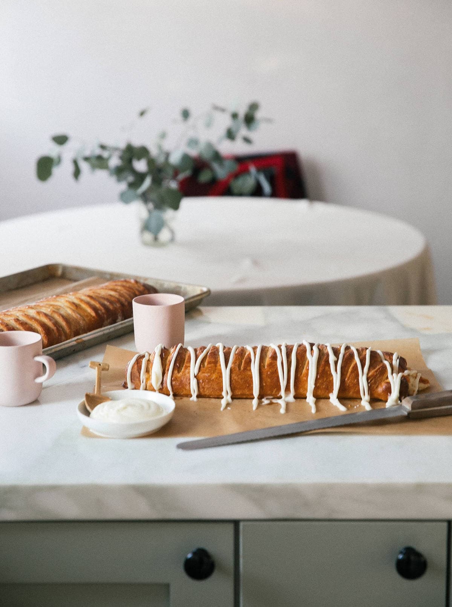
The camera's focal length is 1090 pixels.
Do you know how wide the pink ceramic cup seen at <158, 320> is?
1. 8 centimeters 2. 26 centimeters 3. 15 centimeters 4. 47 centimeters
1
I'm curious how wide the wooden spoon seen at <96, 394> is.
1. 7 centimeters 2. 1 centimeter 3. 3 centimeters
3
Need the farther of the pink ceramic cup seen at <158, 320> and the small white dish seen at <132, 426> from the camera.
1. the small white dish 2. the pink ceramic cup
2
